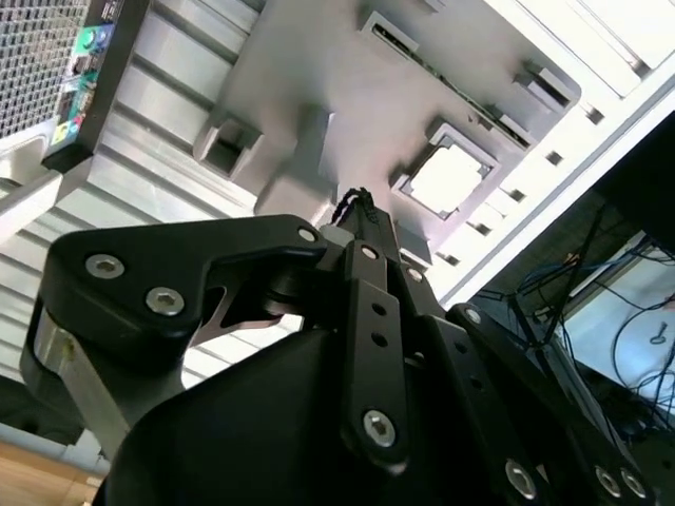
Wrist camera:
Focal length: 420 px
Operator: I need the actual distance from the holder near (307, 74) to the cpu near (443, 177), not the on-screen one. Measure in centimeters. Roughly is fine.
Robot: 12
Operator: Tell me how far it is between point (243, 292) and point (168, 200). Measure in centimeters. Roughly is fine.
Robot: 28
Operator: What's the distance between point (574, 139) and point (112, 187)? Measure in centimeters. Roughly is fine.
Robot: 37
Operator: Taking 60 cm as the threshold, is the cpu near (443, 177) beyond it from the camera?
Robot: No.
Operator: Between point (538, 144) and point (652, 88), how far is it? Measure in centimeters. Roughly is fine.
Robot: 8
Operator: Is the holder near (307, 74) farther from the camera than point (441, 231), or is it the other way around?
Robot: point (441, 231)
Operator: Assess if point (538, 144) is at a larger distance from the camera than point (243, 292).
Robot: Yes.
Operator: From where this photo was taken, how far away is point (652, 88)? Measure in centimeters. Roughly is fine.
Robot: 30
